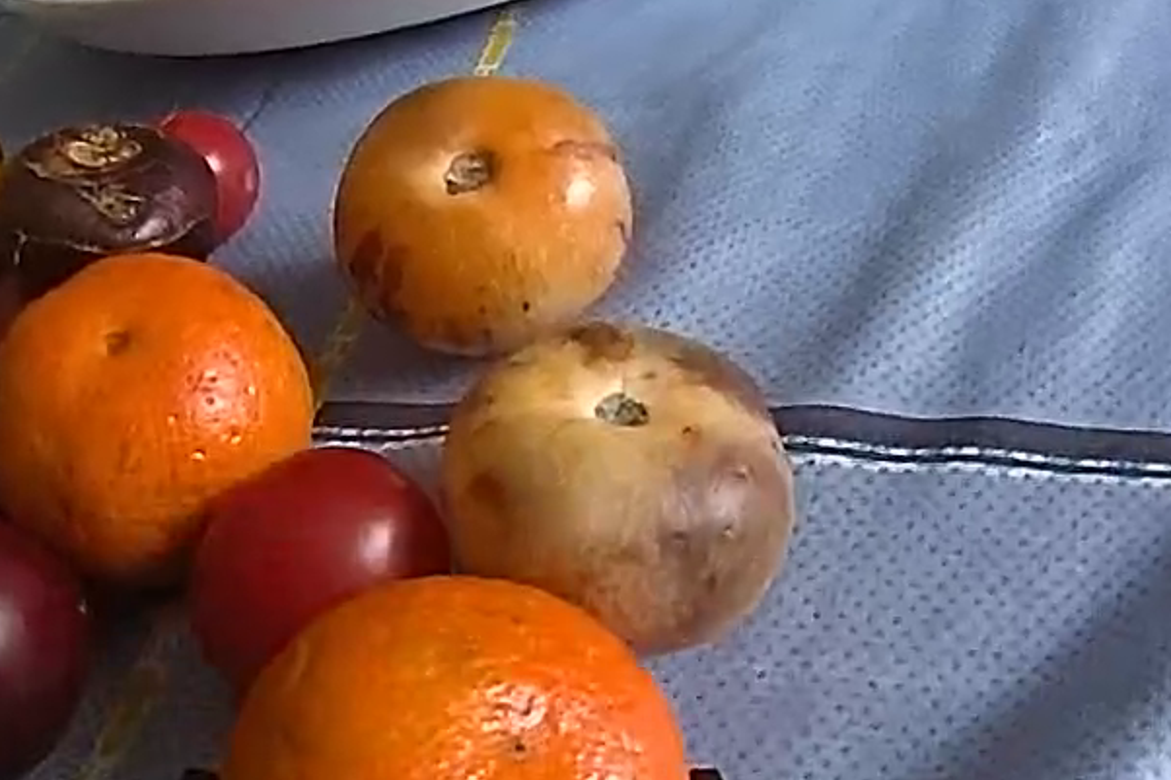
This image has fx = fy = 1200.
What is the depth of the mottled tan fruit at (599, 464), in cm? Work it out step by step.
True span ≈ 4.0 cm
Edge pixels: (461, 401), (785, 550)
Span in pixels = √((785 − 461)² + (550 − 401)²) = 357 px
Depth = focal length × true span ÷ span in pixels = 1200 × 4.0 ÷ 357 = 13.4 cm
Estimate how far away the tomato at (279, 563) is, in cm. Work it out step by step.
True span ≈ 3.1 cm
Edge pixels: (192, 612), (418, 486)
Span in pixels = √((418 − 192)² + (612 − 486)²) = 259 px
Depth = focal length × true span ÷ span in pixels = 1200 × 3.1 ÷ 259 = 14.4 cm
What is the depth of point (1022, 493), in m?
0.15
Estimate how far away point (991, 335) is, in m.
0.16
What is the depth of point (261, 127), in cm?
25.4
